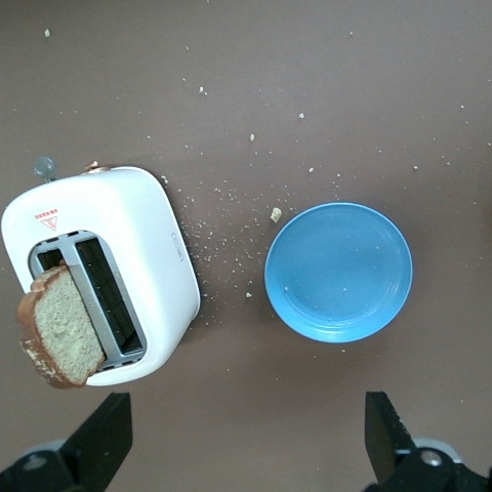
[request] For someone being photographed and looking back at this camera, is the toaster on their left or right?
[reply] Right
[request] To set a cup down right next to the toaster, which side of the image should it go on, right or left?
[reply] Left
